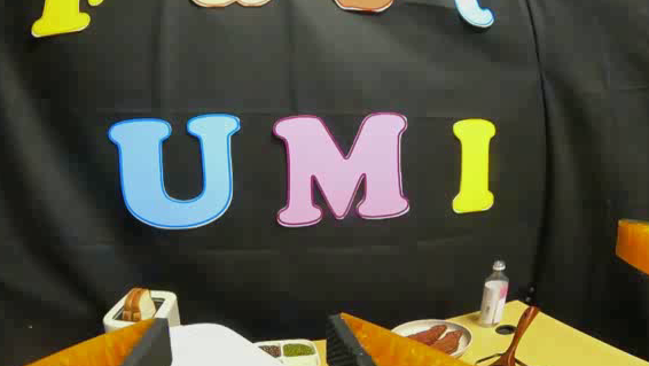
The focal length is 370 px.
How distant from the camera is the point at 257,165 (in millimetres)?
879

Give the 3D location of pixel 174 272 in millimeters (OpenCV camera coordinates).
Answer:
(-360, 260, 831)

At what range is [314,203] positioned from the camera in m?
0.918

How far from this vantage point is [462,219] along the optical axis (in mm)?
1025

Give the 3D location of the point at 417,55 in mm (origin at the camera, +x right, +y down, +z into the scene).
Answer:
(282, -399, 969)

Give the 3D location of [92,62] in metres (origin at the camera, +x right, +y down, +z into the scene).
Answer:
(-0.581, -0.348, 0.748)

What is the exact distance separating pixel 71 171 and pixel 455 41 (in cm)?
116.2

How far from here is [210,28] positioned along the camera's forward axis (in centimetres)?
83.2

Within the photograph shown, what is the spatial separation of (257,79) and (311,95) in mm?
144

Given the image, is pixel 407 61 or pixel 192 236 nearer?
pixel 192 236

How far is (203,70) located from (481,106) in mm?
807

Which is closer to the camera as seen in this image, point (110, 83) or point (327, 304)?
point (110, 83)

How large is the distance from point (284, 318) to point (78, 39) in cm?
100.8

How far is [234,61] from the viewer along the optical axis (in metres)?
0.853

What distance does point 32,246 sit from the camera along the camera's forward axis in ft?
2.329

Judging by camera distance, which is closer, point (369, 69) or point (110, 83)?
point (110, 83)

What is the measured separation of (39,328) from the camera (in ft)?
2.305

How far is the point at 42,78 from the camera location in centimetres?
70.4

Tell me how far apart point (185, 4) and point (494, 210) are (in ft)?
3.677

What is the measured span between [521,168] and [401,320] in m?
0.645

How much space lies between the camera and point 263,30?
866 mm
